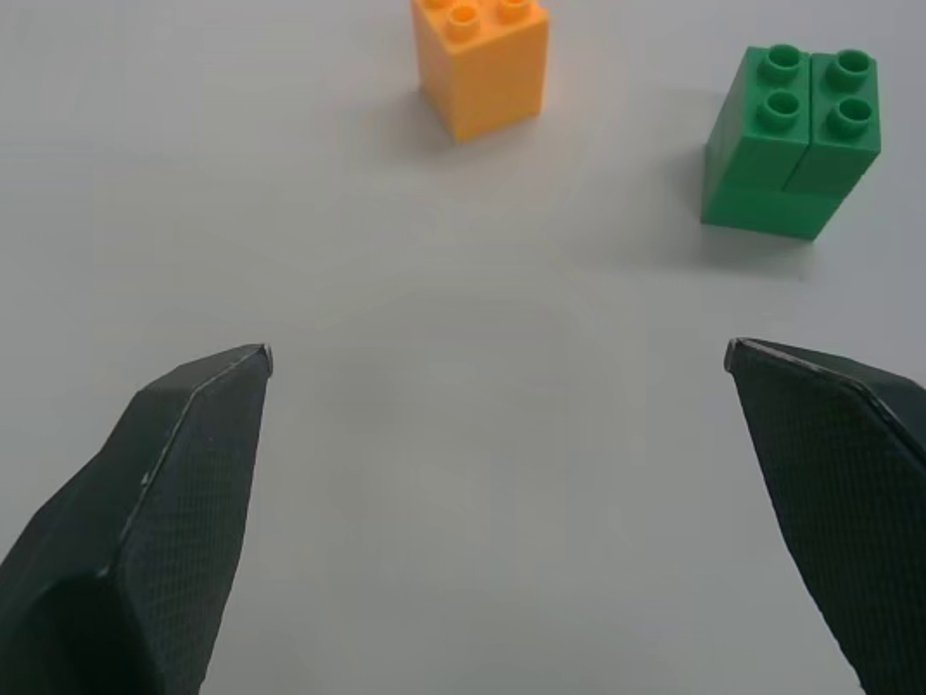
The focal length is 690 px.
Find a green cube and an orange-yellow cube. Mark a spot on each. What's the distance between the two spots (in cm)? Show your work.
Green cube: pixel (792, 140), depth ≈ 15.5 cm
Orange-yellow cube: pixel (479, 45), depth ≈ 17.8 cm
Gap across the image ≈ 7.7 cm
Depth gap = 17.8 - 15.5 = 2.3 cm
Straight-line distance = √(gap across the image² + depth gap²) = √(7.7² + 2.3²) = 8.0 cm
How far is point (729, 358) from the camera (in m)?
0.099
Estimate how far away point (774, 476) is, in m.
0.091
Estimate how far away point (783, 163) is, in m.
0.161
